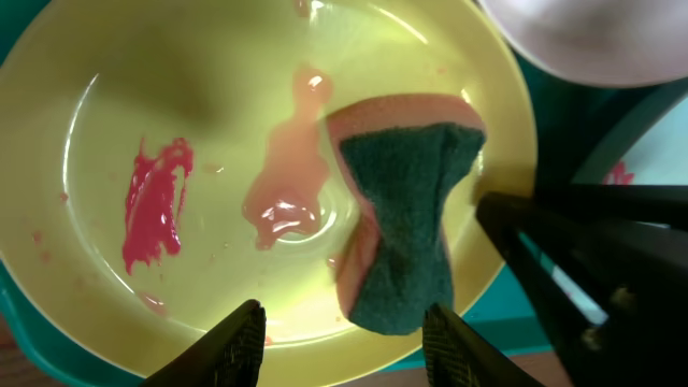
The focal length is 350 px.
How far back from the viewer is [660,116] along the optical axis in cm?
14.6

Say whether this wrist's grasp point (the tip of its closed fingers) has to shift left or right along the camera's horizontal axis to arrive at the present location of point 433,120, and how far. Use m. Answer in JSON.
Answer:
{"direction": "right", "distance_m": 0.031}

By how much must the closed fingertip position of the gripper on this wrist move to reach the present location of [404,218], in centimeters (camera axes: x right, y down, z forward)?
(2.2, -2.5, 2.9)

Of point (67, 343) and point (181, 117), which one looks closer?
point (181, 117)

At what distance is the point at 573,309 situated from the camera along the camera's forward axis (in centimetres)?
12.4

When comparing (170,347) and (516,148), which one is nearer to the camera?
(516,148)

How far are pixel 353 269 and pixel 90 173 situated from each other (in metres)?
0.104

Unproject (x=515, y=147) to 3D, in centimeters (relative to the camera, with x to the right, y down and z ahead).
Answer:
(6.5, -1.8, 13.2)

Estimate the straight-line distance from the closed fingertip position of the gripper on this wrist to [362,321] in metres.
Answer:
0.055

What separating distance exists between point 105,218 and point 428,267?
4.78 inches

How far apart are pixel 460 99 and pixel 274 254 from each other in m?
0.098

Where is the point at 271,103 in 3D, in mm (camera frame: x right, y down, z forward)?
(-25, -31, 119)

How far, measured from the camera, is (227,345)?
0.067m

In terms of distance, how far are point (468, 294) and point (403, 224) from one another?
0.212 feet

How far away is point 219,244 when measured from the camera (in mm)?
143

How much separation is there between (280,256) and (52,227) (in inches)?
3.19

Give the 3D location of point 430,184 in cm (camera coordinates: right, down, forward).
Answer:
(2.9, -0.3, 11.9)

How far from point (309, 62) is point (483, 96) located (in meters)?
0.063

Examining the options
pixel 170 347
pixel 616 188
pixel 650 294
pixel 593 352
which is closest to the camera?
pixel 650 294

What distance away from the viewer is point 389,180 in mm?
117

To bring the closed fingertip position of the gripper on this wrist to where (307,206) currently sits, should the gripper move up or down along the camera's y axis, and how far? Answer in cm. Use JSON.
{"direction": "up", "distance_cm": 2.9}

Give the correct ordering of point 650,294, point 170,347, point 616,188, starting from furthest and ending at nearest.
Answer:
point 170,347 → point 616,188 → point 650,294

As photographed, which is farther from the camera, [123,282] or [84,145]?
[123,282]

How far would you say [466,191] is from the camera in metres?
0.152

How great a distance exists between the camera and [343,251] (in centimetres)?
15.8

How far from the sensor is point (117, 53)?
100 millimetres

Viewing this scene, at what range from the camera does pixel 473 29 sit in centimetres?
10.5
